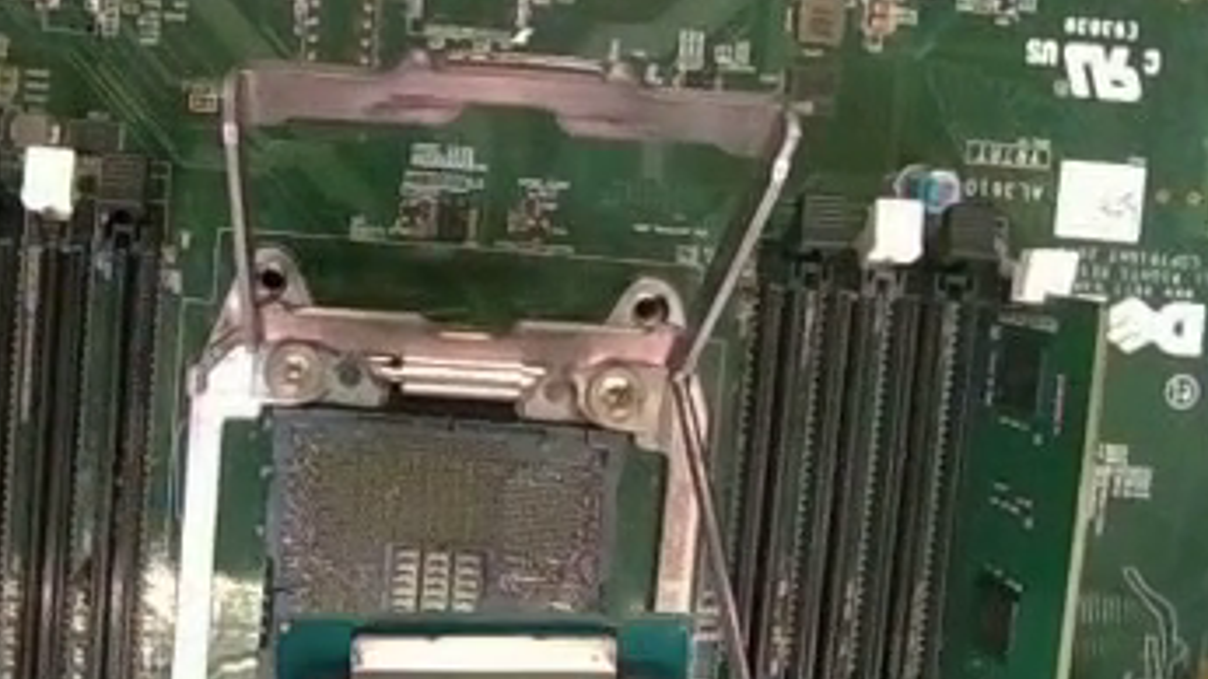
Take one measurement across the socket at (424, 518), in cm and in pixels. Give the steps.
Actual size: about 5.2 cm
Endpoints: (267, 518), (618, 518)
Size in the image = 618 - 267 = 351 px
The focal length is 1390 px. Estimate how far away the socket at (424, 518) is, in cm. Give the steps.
Depth = focal length * actual size / size in the image = 1390 * 5.2 / 351 = 20.6 cm
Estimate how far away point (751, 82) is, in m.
0.20
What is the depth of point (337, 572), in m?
0.20
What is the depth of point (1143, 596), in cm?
21.2
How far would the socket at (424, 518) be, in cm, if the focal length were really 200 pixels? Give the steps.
Depth = focal length * actual size / size in the image = 200 * 5.2 / 351 = 3.0 cm
